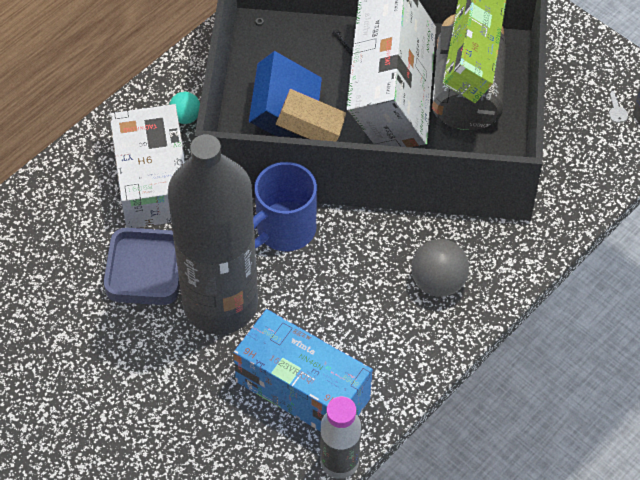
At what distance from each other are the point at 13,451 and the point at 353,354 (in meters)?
0.395

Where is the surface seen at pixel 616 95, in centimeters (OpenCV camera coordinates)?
(37.5, -18.3, 206.4)

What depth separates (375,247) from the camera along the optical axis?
1942mm

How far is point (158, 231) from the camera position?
1.931 m

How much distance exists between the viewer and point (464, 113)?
1.995 meters

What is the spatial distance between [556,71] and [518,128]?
10.7 cm

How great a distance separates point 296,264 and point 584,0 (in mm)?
1277

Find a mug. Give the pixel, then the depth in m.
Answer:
(285,195), 1.960 m

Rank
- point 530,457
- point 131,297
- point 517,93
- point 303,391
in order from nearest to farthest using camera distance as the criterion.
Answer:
point 303,391 → point 131,297 → point 517,93 → point 530,457

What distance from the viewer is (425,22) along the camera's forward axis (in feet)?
6.729

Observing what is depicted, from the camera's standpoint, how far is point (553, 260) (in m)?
1.934

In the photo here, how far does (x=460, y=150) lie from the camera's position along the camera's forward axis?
6.608 ft

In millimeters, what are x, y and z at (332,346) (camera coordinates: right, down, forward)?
(14, 117, 1790)

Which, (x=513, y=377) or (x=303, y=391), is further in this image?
(x=513, y=377)

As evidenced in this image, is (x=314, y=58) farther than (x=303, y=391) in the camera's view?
Yes

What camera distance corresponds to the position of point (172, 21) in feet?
7.530

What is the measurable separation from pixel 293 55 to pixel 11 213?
0.414 meters

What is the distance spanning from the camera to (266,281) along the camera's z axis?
1917mm
